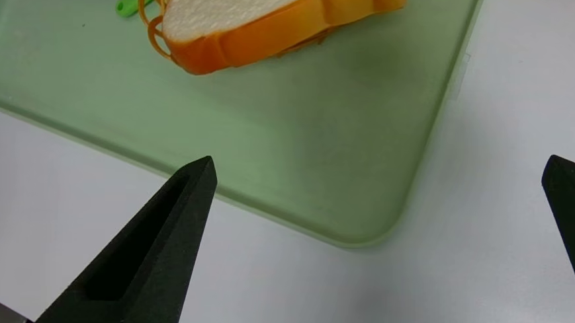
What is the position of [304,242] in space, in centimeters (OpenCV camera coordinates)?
(1.1, 5.3, 27.7)

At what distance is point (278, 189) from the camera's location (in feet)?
0.945

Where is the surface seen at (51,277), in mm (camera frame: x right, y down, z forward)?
(-177, 89, 344)

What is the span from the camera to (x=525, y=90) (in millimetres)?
244

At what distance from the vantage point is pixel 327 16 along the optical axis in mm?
215

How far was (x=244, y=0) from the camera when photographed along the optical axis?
0.755 feet

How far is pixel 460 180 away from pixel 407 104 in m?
0.058

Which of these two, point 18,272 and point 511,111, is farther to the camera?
point 18,272

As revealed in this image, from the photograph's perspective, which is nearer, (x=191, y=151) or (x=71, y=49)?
(x=191, y=151)

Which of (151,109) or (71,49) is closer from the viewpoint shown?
(151,109)

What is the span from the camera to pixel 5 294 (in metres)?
0.357

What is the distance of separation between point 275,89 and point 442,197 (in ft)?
0.436

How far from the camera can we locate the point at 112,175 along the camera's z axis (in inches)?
13.33

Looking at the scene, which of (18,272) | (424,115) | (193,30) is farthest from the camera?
(18,272)

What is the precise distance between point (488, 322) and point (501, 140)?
0.352 feet

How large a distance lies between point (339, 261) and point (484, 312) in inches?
3.59

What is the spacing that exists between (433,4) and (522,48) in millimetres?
62

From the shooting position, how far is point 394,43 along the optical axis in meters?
0.276

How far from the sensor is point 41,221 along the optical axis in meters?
0.356

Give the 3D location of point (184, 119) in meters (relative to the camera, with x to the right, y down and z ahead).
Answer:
(-0.072, -0.030, 0.322)

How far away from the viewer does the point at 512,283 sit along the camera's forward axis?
229 mm

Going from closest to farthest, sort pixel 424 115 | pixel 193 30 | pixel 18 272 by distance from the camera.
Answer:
pixel 193 30 < pixel 424 115 < pixel 18 272

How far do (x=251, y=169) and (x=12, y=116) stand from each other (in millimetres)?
220
